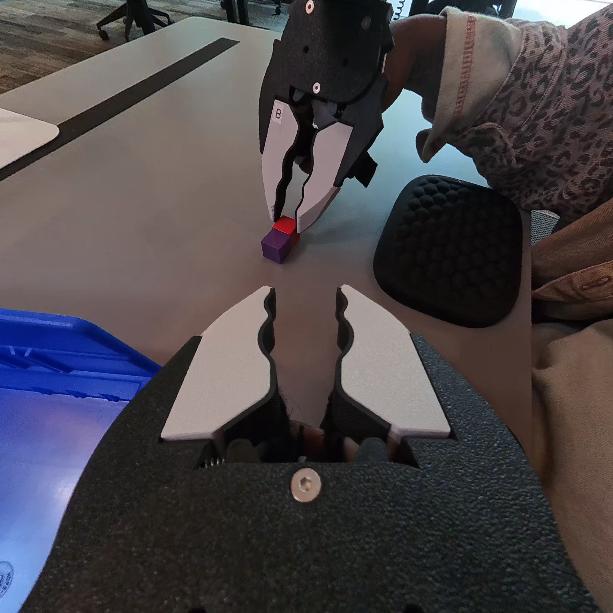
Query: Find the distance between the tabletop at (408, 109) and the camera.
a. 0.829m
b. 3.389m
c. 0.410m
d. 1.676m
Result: c.
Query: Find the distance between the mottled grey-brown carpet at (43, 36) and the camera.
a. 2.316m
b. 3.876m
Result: a.
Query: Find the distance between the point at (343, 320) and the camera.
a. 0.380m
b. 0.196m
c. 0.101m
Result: c.
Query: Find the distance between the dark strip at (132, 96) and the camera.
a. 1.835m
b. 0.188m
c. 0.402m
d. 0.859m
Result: c.
